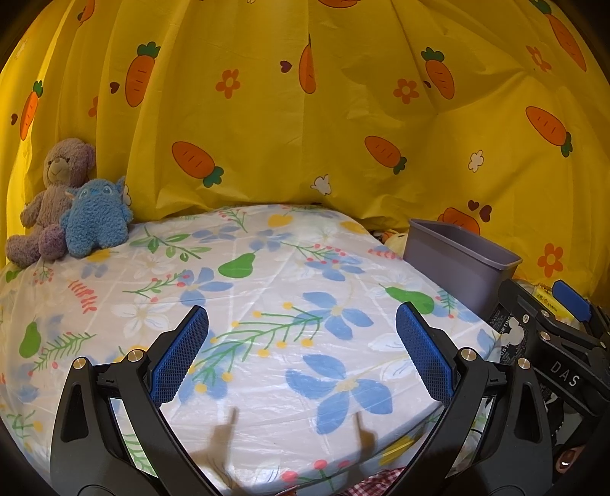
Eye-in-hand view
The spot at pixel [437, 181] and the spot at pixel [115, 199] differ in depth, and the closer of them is the spot at pixel [115, 199].
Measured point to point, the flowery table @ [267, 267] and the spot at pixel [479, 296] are 362mm apart.
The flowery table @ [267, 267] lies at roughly 388mm from the camera.
